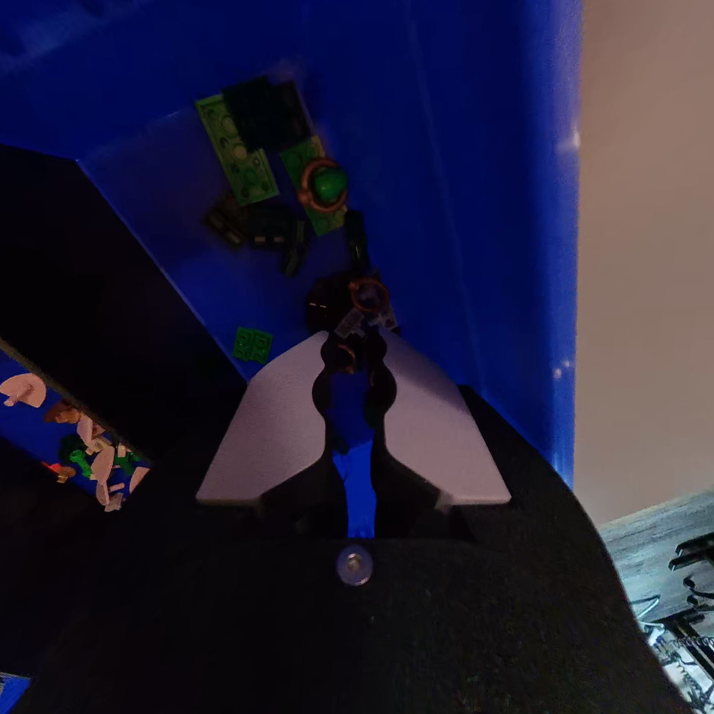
The scene depth at the spot at pixel <169, 26> is 67mm.
A string stretched from the spot at pixel <10, 230> to the spot at pixel <142, 127> would measure 59mm.
The picture puts the spot at pixel <665, 513> at a depth of 1717mm.
Of the spot at pixel <10, 230> and the spot at pixel <707, 613>, the one farther from the camera is the spot at pixel <707, 613>.
